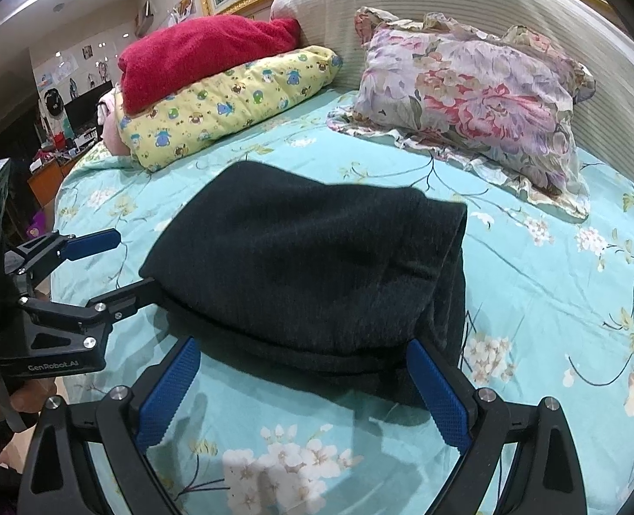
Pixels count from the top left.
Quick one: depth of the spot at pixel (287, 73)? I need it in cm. Approx. 46.7 centimeters
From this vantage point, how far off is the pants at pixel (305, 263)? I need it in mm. Approx. 156 millimeters
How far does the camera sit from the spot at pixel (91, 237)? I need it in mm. Approx. 165 millimeters
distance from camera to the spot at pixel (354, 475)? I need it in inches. Approx. 4.6 inches
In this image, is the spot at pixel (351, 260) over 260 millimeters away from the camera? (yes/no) No
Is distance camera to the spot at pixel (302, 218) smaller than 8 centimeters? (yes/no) No
